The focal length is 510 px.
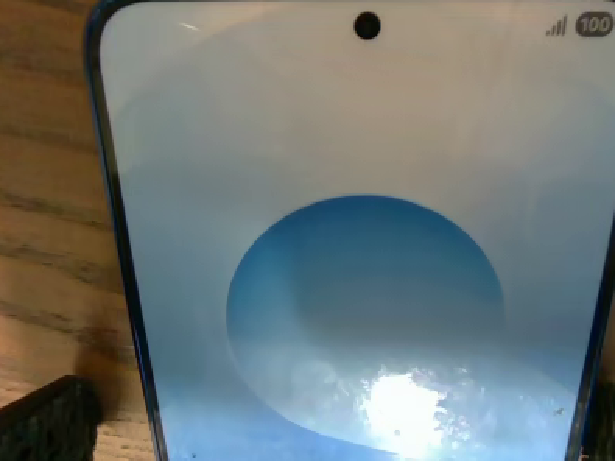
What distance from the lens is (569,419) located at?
0.275ft

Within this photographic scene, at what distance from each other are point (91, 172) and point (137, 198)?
1.2cm

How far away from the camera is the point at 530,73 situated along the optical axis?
0.212ft

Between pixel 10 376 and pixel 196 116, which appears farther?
pixel 10 376

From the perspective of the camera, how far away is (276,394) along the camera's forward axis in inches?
3.40

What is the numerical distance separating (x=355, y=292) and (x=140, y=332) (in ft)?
0.118

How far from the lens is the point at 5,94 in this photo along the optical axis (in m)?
0.079

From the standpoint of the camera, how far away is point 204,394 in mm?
88

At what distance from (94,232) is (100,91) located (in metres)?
0.025

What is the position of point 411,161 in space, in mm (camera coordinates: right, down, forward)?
(15, -10, 70)

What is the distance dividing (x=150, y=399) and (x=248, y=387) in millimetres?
18

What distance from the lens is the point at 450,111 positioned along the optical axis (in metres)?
0.067

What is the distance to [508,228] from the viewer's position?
0.238ft

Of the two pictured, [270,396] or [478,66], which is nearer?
[478,66]

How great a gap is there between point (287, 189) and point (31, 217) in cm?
4.4

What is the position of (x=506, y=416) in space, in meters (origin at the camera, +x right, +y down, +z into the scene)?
(0.034, 0.032, 0.084)

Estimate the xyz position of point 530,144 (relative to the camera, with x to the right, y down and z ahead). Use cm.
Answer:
(3.1, -1.2, 6.8)

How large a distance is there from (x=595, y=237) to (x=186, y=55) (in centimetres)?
6.4

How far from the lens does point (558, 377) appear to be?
0.266ft

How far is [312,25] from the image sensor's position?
65 mm
